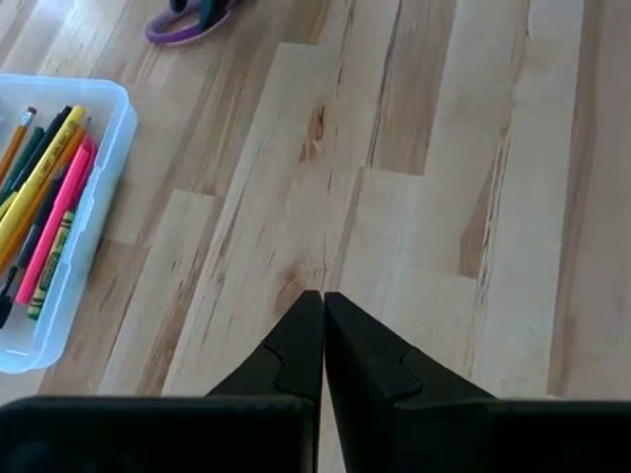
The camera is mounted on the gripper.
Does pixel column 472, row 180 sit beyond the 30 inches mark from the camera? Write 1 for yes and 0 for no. 0
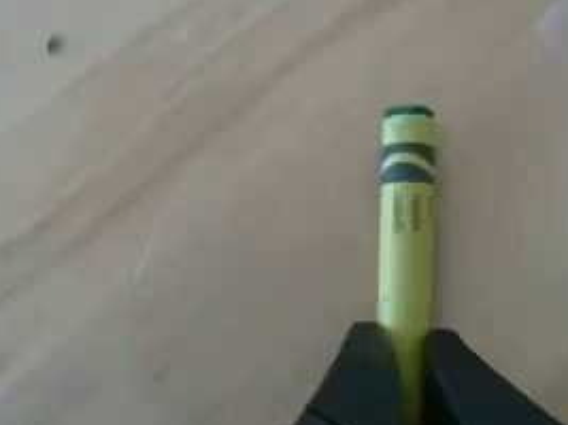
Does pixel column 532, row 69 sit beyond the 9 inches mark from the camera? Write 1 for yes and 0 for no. 0
